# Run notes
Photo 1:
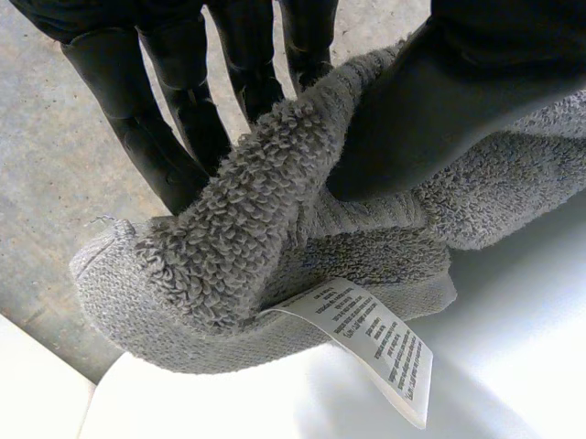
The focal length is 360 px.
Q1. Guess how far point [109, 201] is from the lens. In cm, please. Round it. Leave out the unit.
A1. 55

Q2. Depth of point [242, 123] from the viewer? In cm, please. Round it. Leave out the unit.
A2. 60

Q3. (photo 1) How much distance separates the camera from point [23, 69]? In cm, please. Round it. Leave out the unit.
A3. 49

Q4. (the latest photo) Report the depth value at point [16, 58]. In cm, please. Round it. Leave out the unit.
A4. 48

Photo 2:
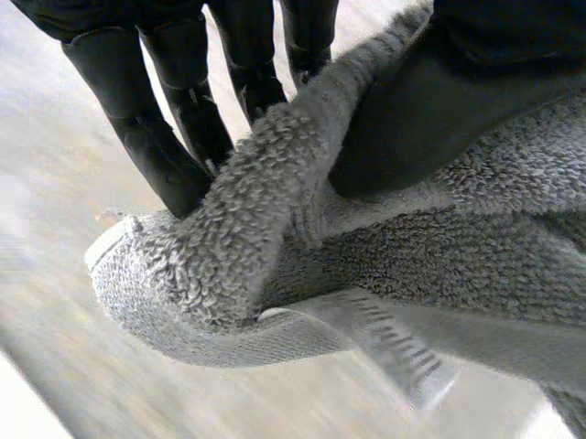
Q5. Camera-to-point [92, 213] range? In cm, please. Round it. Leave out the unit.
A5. 51

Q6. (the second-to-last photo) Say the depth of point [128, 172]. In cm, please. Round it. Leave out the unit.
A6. 55

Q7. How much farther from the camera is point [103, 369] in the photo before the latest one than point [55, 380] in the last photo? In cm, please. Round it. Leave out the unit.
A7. 10

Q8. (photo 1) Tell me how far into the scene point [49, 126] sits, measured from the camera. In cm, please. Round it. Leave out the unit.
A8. 51

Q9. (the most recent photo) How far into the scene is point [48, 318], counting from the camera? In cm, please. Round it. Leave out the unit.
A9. 48

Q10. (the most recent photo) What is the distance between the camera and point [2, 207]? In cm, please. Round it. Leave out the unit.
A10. 51

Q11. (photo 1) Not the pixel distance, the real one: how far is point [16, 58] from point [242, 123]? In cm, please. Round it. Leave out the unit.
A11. 32

